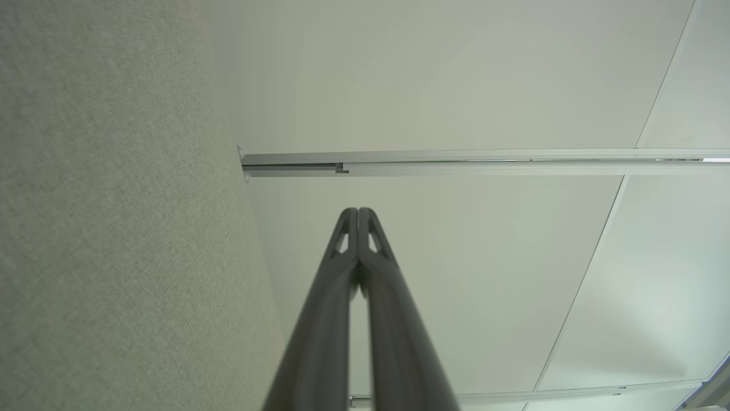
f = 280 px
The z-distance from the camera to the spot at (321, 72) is 24.2 inches.
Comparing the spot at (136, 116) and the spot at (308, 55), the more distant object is the spot at (308, 55).
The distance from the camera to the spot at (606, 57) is 23.2 inches.
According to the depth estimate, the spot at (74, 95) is 5.9 inches from the camera.
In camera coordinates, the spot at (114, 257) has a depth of 6.8 inches.
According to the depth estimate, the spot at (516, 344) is 40.4 inches from the camera.
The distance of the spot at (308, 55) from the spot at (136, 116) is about 18.8 inches.
